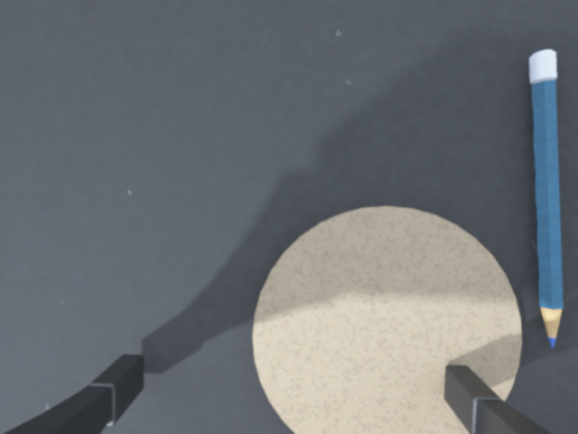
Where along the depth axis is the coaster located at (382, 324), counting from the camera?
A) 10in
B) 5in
B
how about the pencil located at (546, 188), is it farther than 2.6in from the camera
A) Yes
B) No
A
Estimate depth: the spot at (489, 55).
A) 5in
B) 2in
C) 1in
A
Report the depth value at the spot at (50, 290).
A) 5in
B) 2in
A
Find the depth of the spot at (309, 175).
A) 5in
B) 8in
A
